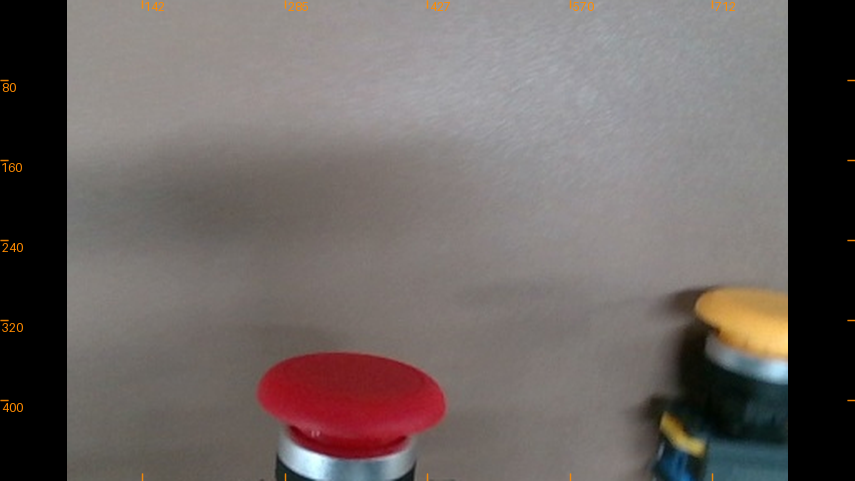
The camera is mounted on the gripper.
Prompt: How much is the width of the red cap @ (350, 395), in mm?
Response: about 38 millimeters

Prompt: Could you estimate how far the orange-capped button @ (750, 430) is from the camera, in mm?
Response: about 179 millimeters

